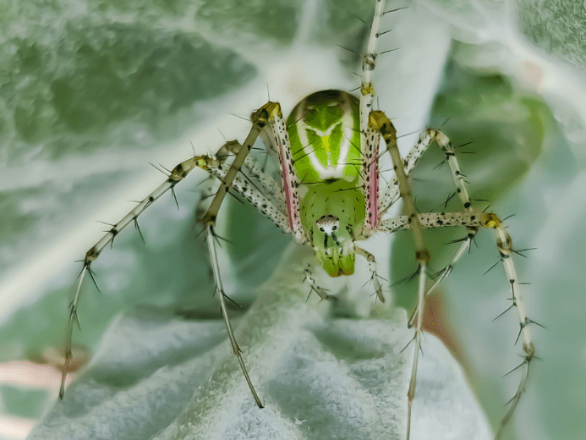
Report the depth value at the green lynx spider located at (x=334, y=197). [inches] Close to 2.3 in.
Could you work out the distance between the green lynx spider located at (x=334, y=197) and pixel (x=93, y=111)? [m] approx 0.021 m
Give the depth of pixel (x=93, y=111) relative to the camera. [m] Estimated at 0.044 m.
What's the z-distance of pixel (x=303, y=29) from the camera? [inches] I'd say 1.9 in.
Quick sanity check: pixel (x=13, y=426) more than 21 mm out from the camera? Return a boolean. true
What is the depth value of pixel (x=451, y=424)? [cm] I'd say 4.2 cm.
